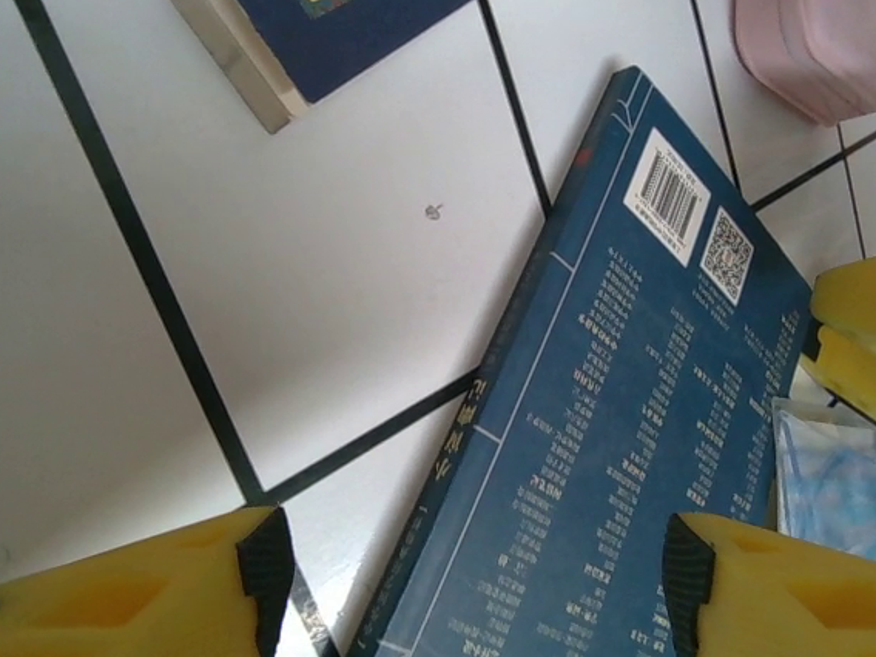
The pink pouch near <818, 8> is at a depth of 21.3 centimetres.
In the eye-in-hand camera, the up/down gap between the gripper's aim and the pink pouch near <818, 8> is 7.6 centimetres up.
